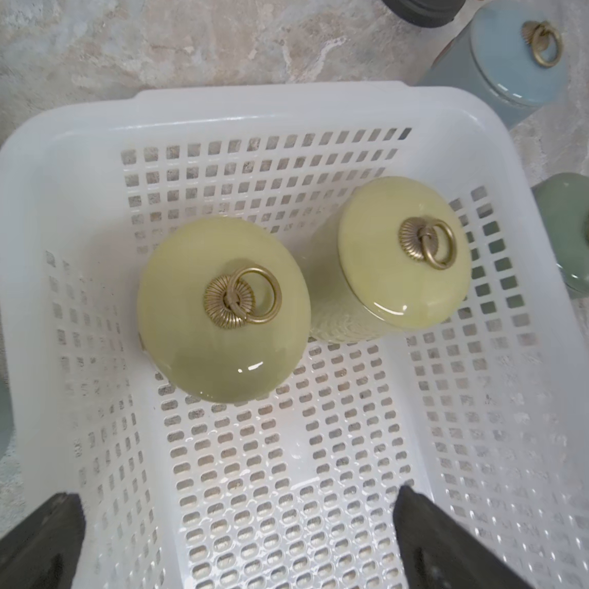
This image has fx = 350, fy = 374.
**Would a 0.09 meters advance of the TCP along its approach vector fall short of the green canister at <582, 213>? Write 1 for yes and 0 for no.**
1

**Would a 0.55 meters advance of the TCP along its approach vector fall short of the grey-blue tea canister at <503, 59>? Write 1 for yes and 0 for no.**
0

**Would a 0.054 meters advance of the TCP along its approach vector fall short of the white perforated basket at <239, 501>? Write 1 for yes and 0 for no.**
1

**In the gripper's frame of reference, is the grey-blue tea canister at <503, 59> up or down from the jaws' axis, and how much? Reply in plain English.**
Around 0.122 meters up, I think.

**Before grasping the green canister at <582, 213>, what lateral and vertical alignment move is needed? Reply in plain English.**
0.229 meters right and 0.035 meters up.

**The grey-blue tea canister at <503, 59> - right of the hand or not? Write 1 for yes and 0 for no.**
1

**Where does the white perforated basket sit laterally compared with the fingertips? Reply in plain English.**
Looks like 0.003 meters left.

